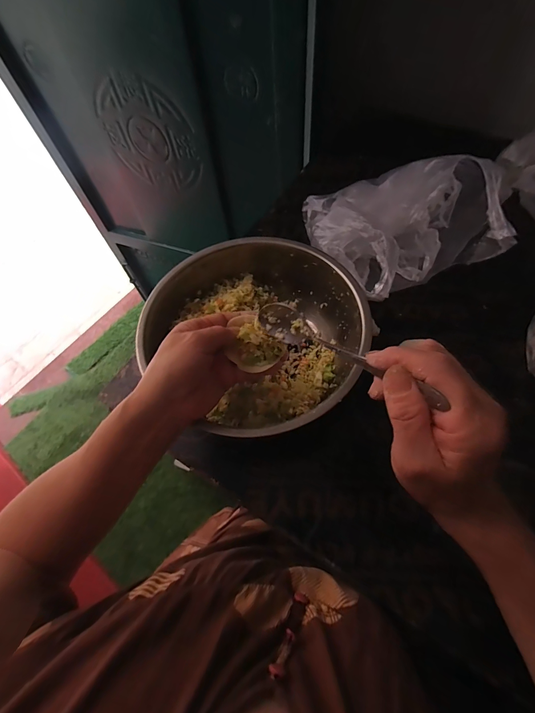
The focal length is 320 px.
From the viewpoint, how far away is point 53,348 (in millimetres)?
1581

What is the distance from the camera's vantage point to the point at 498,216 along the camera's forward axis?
344 mm

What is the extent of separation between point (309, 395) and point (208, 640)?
222 millimetres

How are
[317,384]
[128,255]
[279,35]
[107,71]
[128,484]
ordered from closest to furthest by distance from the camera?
[128,484] → [317,384] → [279,35] → [107,71] → [128,255]

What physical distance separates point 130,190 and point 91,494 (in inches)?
35.70

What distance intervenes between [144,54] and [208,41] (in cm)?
13.7

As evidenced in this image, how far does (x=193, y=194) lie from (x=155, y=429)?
2.350 ft

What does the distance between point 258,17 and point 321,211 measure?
0.316 m

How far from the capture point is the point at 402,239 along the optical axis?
49.5 centimetres

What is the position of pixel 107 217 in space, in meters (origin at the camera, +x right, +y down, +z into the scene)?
(-0.512, -0.445, 1.036)

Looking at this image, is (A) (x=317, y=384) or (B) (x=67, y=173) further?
(B) (x=67, y=173)

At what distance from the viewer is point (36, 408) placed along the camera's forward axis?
49.77 inches

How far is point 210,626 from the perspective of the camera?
0.689ft

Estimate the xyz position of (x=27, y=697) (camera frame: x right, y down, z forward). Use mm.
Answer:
(-117, 167, 159)

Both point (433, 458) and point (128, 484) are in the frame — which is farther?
point (128, 484)

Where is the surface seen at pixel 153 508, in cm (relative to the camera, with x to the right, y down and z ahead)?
(-37.9, 50.6, 107.8)

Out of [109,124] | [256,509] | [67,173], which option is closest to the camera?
[256,509]

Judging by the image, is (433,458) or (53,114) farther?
(53,114)

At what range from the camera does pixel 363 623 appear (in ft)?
0.794

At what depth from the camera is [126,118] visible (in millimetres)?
690

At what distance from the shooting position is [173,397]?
269 mm

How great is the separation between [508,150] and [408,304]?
0.331m

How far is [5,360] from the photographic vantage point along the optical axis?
1.624m
